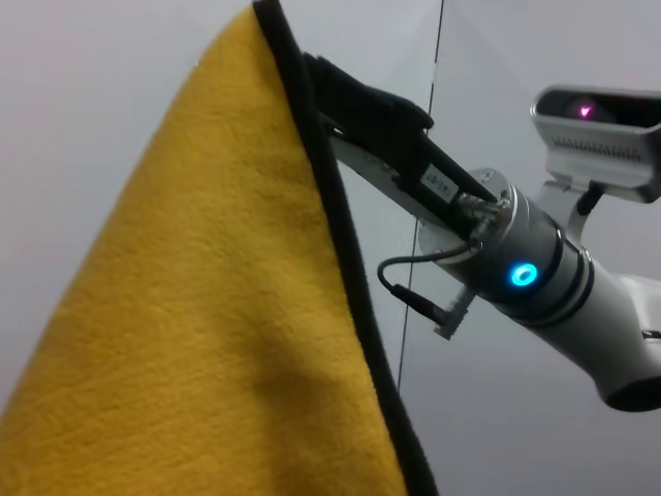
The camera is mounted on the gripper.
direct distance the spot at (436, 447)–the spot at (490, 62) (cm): 60.4
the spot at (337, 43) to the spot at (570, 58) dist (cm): 37.1
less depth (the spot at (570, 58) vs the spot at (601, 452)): spot at (601, 452)
